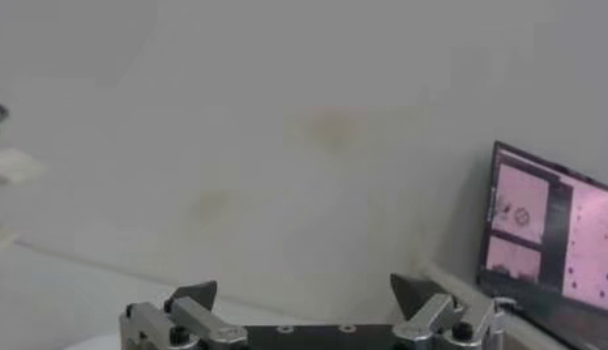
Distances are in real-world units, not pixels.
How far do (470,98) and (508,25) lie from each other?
149 millimetres

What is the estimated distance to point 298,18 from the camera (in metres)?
0.701

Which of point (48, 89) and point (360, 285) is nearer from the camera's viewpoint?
point (48, 89)

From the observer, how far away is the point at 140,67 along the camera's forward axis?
2.107 feet

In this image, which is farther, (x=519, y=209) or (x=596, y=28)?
(x=596, y=28)

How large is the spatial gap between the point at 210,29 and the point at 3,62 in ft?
0.976

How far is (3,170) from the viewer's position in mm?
280

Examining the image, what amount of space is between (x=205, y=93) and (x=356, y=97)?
0.821 ft

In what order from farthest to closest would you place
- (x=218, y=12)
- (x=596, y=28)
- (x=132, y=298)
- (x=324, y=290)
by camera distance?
(x=596, y=28)
(x=324, y=290)
(x=218, y=12)
(x=132, y=298)

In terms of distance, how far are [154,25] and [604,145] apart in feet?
2.812

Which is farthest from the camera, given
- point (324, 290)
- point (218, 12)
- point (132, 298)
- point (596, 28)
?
point (596, 28)

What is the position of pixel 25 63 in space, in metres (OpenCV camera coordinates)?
(-0.397, -0.159, 0.596)

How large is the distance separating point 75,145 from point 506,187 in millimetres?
704

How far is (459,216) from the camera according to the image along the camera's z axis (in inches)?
31.24

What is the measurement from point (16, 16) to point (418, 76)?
2.051 ft

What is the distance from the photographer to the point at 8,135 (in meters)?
0.604

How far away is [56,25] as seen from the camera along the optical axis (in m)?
0.603

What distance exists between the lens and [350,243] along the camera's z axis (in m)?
0.749

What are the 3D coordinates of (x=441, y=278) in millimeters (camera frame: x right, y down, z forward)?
(228, 172, 717)

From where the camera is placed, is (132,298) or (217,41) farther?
(217,41)

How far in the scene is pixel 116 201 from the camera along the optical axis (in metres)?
0.650

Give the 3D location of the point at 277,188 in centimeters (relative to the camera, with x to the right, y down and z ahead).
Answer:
(-4.5, 2.3, 71.1)

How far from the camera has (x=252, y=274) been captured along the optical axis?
2.333ft
